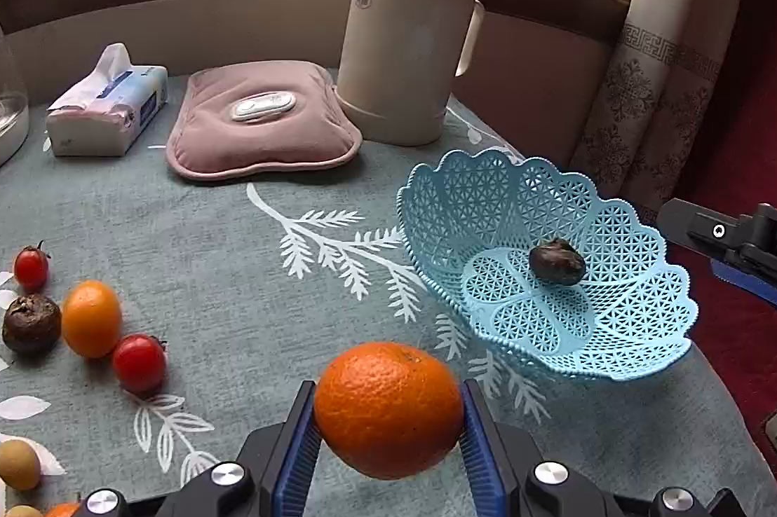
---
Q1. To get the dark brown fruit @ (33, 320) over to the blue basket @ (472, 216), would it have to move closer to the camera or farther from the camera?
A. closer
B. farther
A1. B

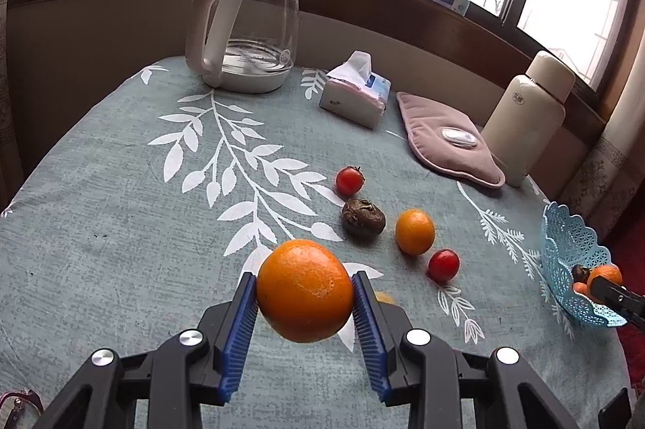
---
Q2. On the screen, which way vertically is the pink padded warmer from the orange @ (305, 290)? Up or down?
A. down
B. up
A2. B

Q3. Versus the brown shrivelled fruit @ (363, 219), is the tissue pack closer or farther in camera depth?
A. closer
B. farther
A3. B

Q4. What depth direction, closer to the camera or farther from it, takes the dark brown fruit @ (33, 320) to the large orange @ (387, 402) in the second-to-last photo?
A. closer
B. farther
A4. A

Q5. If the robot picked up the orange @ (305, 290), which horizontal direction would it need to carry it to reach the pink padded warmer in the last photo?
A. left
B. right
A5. B

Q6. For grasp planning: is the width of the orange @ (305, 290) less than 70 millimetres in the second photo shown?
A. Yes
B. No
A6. A

